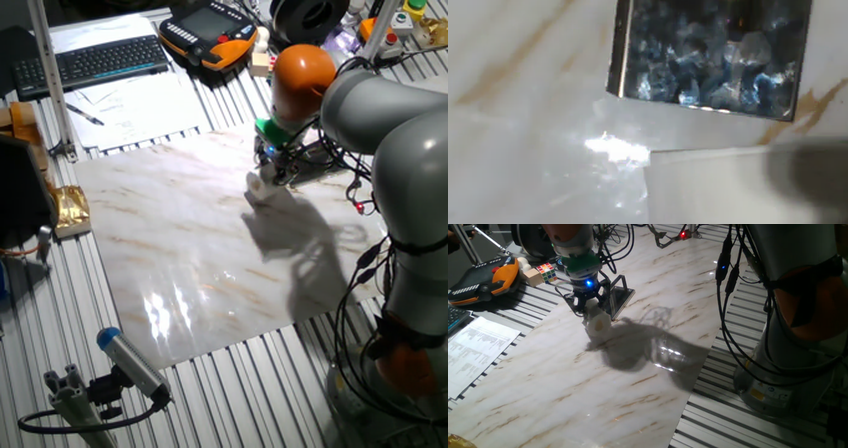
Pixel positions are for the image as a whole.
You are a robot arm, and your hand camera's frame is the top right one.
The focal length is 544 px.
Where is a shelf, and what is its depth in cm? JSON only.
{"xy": [710, 35], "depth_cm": 28.8}
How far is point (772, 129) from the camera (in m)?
0.295
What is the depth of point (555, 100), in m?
0.299
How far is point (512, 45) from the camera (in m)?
0.300
